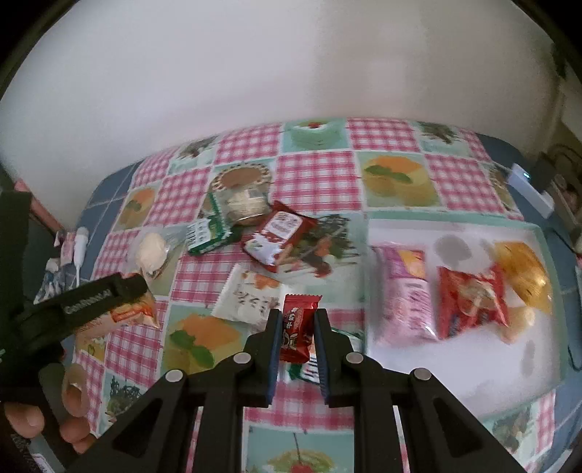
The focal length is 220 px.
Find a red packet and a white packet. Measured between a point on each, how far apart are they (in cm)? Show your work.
Red packet: at (471, 302), depth ~ 15.9 cm
White packet: at (246, 300), depth ~ 22.3 cm
Gap in the image plane ~ 21.6 cm
Depth gap = 22.3 - 15.9 = 6.4 cm
Total distance = sqrt(gap in the image plane**2 + depth gap**2) = sqrt(21.6**2 + 6.4**2) = 22.5 cm
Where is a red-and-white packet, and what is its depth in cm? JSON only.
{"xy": [278, 233], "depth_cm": 24.7}
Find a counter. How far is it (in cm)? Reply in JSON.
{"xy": [317, 175], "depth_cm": 31.5}
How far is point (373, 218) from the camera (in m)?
0.238
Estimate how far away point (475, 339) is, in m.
0.168
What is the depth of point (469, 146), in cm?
29.9
